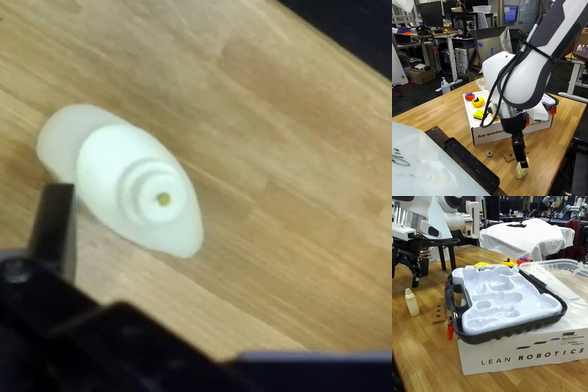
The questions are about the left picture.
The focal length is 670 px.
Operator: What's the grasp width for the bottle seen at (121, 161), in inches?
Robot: approximately 1.1 in
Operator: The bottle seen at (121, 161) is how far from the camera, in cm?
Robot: approximately 18.6 cm
